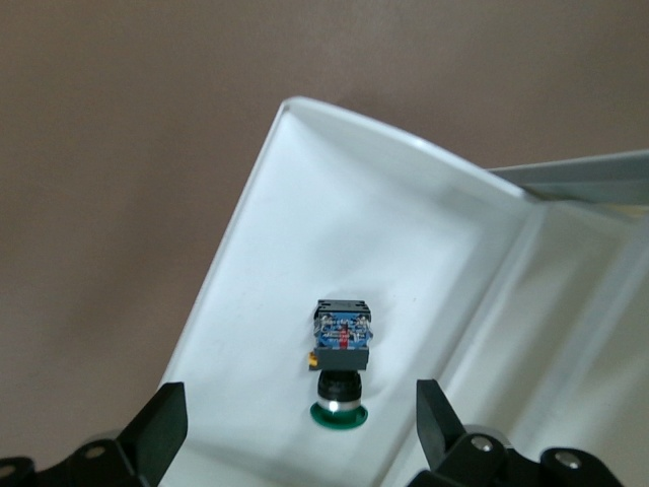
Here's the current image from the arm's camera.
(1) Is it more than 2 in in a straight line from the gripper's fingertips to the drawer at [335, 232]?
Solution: Yes
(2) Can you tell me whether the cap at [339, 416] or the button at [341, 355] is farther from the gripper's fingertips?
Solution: The cap
